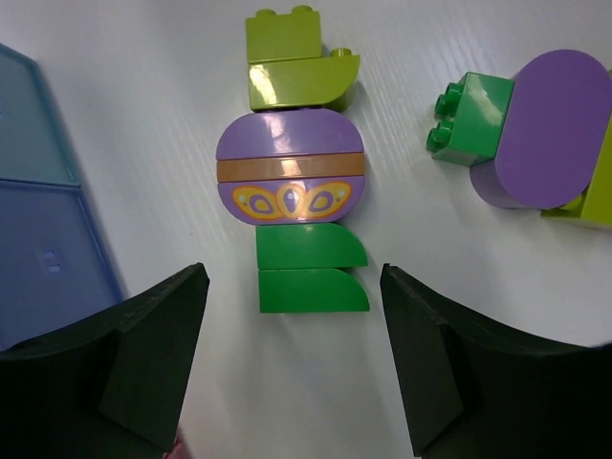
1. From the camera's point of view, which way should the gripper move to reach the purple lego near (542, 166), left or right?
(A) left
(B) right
B
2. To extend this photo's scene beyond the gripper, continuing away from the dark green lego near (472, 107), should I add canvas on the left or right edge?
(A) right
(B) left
B
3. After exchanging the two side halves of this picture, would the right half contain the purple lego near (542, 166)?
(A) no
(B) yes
A
